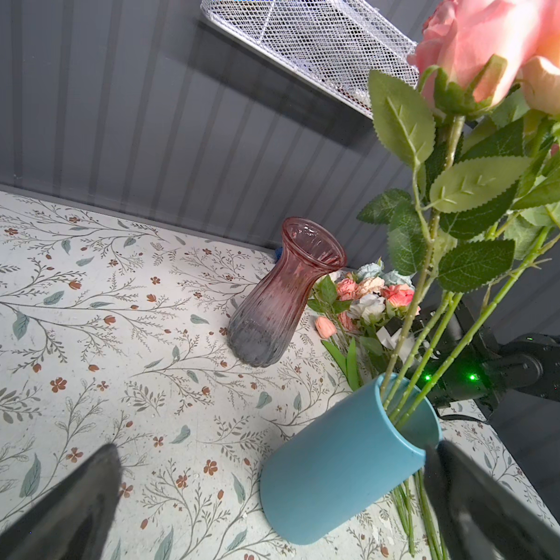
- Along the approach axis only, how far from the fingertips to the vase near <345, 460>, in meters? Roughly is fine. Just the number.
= 0.12
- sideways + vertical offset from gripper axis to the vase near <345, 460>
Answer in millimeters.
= right: 65; down: 171
